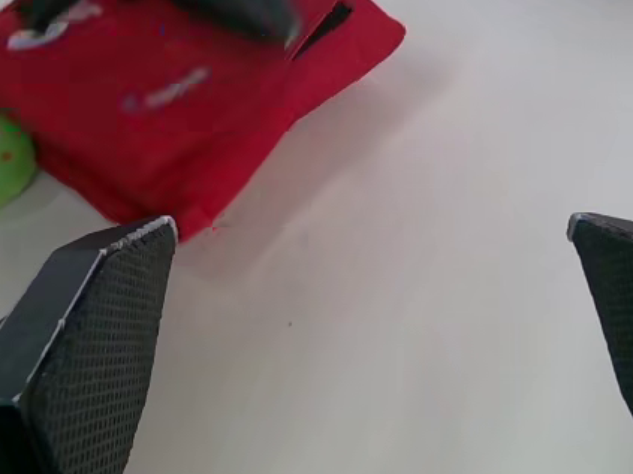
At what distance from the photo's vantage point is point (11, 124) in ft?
0.83

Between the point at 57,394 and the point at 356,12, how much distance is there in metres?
0.27

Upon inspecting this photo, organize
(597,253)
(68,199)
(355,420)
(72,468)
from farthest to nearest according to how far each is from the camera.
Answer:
(68,199), (355,420), (597,253), (72,468)

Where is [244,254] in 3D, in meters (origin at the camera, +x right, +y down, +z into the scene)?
(-0.031, 0.007, 0.253)

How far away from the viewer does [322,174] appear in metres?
0.28

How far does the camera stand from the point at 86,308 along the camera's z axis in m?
0.07

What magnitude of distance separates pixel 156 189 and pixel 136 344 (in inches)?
5.77

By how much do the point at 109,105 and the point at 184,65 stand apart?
0.113 ft

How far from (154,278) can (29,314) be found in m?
0.03

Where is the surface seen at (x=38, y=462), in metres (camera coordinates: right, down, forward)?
(-0.028, 0.023, 0.060)

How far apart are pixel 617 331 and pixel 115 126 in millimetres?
193

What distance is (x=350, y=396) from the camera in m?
0.22

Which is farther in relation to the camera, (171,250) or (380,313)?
(380,313)

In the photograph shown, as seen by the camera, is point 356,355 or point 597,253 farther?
point 356,355

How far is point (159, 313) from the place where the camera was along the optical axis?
0.10 m

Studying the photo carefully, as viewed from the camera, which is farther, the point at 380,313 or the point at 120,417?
the point at 380,313

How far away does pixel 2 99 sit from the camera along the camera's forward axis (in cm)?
24.0

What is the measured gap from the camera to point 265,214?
0.27 meters

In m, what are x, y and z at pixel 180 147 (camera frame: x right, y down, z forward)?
(-0.053, -0.035, 0.224)

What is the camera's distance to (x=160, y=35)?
242 mm

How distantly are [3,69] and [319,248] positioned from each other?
0.16 metres

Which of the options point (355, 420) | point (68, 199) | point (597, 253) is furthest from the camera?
point (68, 199)

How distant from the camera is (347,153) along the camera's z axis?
295 millimetres
